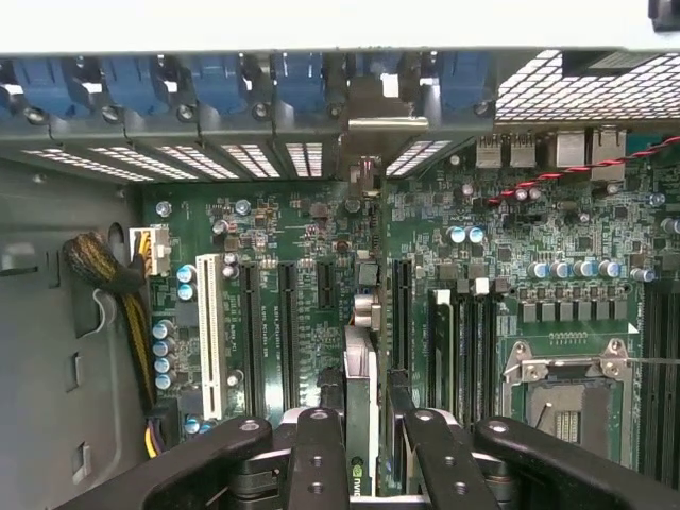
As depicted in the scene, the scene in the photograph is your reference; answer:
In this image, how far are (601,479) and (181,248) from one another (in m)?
0.20

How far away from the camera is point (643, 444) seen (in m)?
0.24

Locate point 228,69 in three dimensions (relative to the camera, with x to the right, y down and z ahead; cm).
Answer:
(-2.6, -4.5, 9.9)

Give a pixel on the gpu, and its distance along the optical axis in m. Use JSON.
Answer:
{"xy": [361, 426], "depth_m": 0.132}

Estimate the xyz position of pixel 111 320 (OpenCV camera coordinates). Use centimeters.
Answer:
(-10.0, 2.7, 18.3)

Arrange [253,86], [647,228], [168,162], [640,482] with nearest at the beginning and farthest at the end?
[640,482]
[253,86]
[168,162]
[647,228]

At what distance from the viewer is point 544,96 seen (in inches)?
5.91

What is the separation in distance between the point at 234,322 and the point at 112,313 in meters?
0.06

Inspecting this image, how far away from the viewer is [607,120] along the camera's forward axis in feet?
0.62

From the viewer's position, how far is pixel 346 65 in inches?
4.39

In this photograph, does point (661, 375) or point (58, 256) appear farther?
point (661, 375)

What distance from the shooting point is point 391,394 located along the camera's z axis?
13.2 centimetres

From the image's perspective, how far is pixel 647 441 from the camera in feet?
0.79

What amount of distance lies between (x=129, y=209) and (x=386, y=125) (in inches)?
6.27

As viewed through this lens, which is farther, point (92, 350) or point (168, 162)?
point (92, 350)

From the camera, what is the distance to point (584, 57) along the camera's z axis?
0.09m

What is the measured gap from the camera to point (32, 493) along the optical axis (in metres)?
0.14

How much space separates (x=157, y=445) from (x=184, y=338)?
54 millimetres

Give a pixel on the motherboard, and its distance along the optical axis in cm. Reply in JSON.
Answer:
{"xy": [309, 276], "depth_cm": 22.7}
